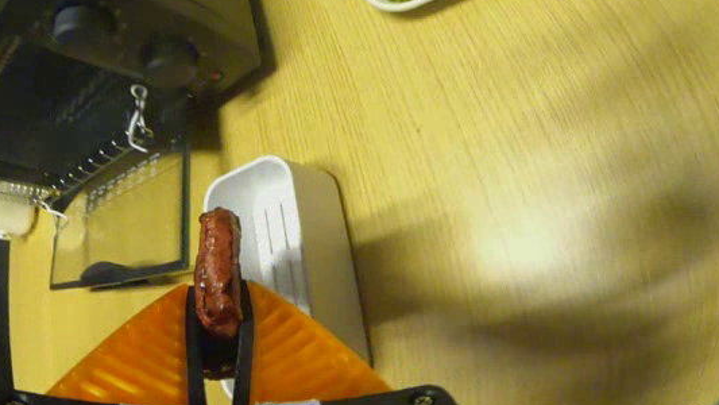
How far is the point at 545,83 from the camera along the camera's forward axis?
0.19 meters

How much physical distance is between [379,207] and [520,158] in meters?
0.08

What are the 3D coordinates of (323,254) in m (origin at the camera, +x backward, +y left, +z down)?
(-0.220, 0.017, 0.030)

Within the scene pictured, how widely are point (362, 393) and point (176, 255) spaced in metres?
0.22

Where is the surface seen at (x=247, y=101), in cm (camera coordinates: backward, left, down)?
(-31.6, 8.5, -8.8)

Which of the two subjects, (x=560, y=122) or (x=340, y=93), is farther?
(x=340, y=93)

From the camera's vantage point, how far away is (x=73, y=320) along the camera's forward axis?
45.2cm

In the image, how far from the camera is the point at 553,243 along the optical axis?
188 millimetres

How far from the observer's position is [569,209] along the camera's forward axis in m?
0.18

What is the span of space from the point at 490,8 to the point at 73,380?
24.7 cm

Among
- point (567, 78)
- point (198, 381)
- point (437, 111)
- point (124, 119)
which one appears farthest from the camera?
point (124, 119)

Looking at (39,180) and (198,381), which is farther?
(39,180)

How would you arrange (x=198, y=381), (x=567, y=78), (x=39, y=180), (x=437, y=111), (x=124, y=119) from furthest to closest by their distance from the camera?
1. (x=39, y=180)
2. (x=124, y=119)
3. (x=437, y=111)
4. (x=567, y=78)
5. (x=198, y=381)

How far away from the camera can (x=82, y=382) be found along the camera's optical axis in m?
0.08

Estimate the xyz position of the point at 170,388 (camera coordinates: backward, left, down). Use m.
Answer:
(-0.084, 0.037, 0.050)

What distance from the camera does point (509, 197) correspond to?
0.20 meters

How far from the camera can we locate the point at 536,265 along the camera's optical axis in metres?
0.19

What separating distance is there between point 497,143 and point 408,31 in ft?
0.31

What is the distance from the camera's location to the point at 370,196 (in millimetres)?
248

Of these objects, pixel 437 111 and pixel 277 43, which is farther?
pixel 277 43

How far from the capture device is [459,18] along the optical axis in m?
0.22

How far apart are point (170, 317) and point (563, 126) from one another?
18.1cm

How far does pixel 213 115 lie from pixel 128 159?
0.281ft
